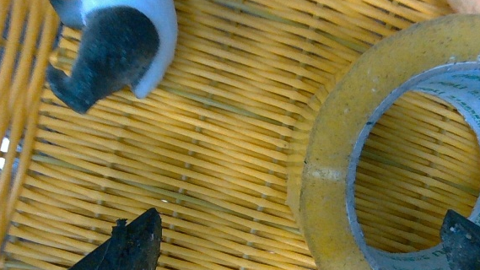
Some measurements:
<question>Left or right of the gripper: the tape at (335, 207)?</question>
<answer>right</answer>
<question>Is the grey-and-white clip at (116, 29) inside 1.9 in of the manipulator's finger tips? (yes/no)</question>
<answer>no</answer>
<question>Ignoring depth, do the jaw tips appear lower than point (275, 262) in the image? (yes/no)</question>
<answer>no</answer>
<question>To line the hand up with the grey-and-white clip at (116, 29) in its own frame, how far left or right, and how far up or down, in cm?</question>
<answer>left by 5.9 cm, up by 5.0 cm</answer>
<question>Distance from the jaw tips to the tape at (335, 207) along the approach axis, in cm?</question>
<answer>about 0.5 cm</answer>
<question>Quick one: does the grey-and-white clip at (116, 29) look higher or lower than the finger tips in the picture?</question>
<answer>higher</answer>
